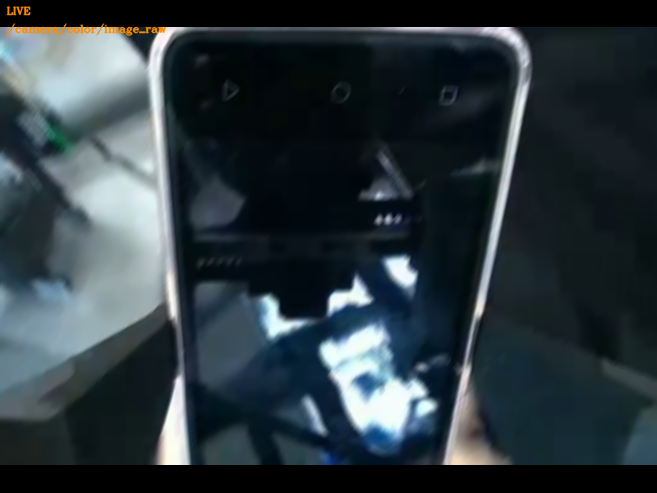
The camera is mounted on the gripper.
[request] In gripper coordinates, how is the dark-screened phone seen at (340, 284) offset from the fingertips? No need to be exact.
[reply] 2 mm to the right / 18 mm up / 11 mm back
